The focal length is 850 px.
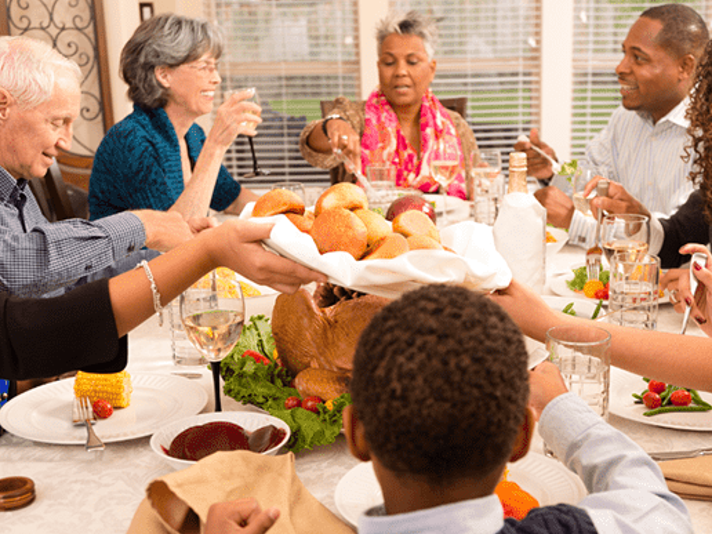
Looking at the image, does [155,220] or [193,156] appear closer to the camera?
[155,220]

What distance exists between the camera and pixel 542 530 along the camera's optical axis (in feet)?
2.41

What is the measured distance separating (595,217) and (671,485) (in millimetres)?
1460

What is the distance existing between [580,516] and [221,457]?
46 centimetres

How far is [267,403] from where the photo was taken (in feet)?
4.44

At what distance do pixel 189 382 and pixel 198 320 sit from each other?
0.71 feet

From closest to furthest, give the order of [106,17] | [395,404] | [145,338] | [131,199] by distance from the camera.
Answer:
[395,404]
[145,338]
[131,199]
[106,17]

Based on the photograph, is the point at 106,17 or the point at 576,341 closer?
the point at 576,341

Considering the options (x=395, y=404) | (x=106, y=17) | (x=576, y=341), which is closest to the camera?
(x=395, y=404)

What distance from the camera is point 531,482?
105 cm

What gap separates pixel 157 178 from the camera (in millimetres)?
2903

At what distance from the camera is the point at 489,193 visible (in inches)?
101

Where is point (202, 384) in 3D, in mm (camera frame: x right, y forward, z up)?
(-270, 1529, -208)

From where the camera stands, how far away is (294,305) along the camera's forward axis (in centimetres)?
141

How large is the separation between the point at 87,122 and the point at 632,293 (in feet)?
14.5

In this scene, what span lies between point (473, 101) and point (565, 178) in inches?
127

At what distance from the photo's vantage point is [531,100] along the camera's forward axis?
593 cm

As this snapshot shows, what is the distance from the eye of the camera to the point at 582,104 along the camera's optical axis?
5908 mm

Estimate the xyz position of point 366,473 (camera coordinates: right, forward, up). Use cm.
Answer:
(1, 107, -26)

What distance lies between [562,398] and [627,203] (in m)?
1.56

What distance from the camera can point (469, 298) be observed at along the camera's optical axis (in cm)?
72

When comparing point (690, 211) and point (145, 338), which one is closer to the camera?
point (145, 338)

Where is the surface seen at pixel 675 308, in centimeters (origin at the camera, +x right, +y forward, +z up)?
(68, 178, -9)
